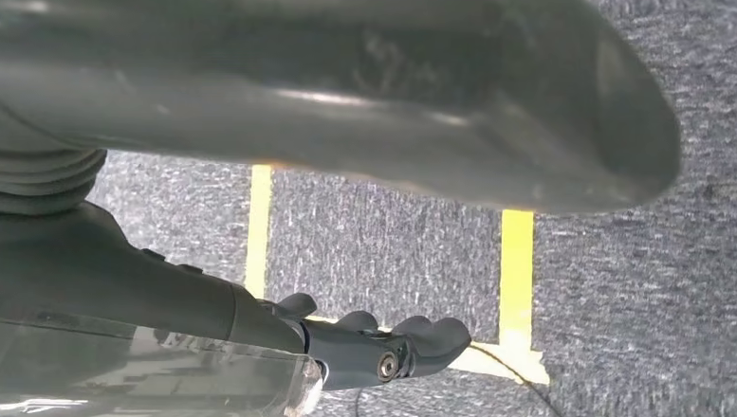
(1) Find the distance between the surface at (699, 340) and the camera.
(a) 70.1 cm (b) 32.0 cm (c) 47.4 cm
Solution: (c)
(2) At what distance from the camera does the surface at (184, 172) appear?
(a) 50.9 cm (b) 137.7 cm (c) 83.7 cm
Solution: (c)
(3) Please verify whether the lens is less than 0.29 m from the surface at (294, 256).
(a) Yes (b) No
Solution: (b)
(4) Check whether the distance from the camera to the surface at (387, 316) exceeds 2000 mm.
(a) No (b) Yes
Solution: (a)
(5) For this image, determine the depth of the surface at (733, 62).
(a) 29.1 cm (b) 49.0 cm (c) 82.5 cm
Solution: (b)
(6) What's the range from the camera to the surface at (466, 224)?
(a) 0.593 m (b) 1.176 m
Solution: (a)
